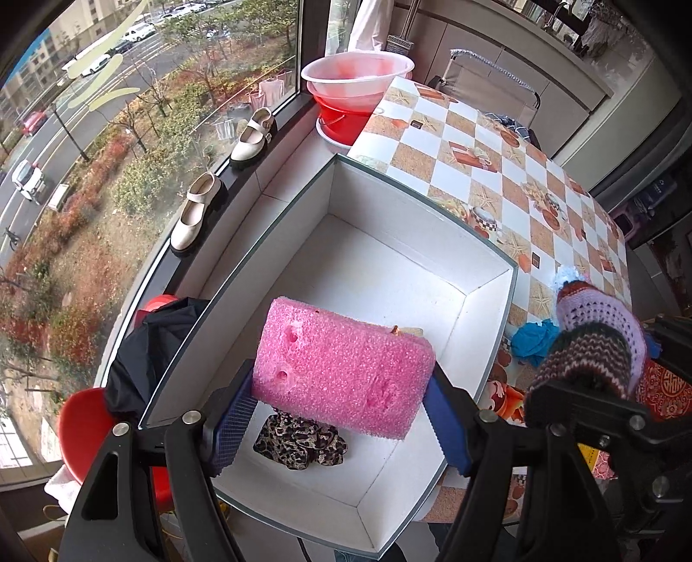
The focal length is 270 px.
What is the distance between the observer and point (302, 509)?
0.542ft

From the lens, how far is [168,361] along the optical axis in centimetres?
37.6

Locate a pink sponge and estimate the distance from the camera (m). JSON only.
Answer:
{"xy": [343, 369], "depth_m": 0.098}

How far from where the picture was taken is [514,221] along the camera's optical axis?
355 millimetres

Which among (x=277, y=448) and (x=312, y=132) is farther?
(x=312, y=132)

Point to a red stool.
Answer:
(84, 427)

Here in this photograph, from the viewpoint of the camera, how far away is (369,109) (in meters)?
0.719

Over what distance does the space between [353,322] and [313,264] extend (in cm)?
19.2

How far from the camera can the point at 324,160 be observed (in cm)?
100.8

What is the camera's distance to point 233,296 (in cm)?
19.0

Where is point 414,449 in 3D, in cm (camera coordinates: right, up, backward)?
(6.7, -13.9, -20.3)

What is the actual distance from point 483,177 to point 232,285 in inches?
16.69

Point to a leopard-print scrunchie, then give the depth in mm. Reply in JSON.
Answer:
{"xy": [300, 440], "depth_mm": 188}

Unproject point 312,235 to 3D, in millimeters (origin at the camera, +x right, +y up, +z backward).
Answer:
(-30, 68, -297)

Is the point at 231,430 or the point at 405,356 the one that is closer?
the point at 231,430

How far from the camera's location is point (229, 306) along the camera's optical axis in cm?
19.5

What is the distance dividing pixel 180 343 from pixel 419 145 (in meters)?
0.517

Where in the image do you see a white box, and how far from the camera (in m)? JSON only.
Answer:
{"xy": [381, 268], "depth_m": 0.295}

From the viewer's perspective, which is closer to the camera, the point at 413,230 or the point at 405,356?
the point at 405,356

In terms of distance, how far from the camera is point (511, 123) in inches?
25.92

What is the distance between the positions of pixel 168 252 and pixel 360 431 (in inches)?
29.34
